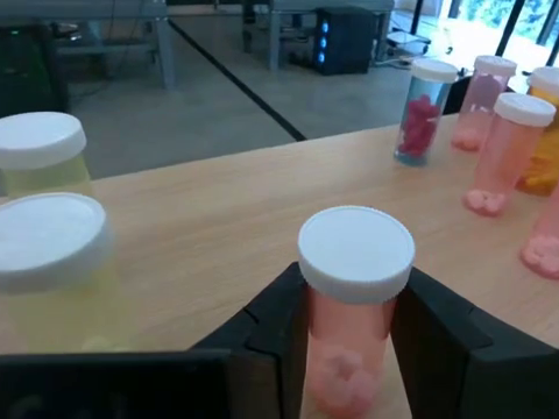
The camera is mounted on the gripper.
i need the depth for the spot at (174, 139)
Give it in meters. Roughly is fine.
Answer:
2.11 m.
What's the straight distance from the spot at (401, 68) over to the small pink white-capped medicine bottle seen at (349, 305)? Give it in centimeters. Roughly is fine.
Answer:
382 cm.
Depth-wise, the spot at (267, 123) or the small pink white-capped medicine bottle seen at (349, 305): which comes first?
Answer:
The small pink white-capped medicine bottle seen at (349, 305).
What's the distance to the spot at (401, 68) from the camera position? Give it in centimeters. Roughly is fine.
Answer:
347 cm.
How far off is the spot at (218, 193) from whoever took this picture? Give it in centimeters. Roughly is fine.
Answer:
20 cm.
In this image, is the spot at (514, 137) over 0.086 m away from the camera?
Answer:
Yes.
